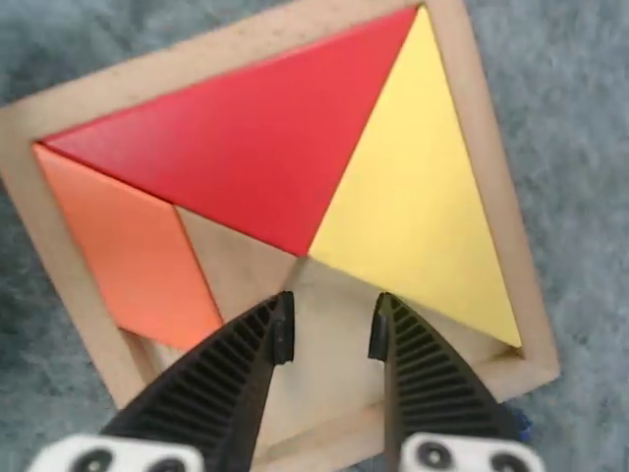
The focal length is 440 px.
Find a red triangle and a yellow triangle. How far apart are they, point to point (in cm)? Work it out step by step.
Red triangle: pixel (248, 147), depth ≈ 12.1 cm
Yellow triangle: pixel (405, 226), depth ≈ 12.6 cm
Gap across the image ≈ 4.9 cm
Depth gap = 12.6 - 12.1 = 0.5 cm
Straight-line distance = sqrt(gap across the image^2 + depth gap^2) = sqrt(4.9^2 + 0.5^2) = 4.9 cm
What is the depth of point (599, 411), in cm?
14.6
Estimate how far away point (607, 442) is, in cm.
14.9
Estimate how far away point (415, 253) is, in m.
0.128
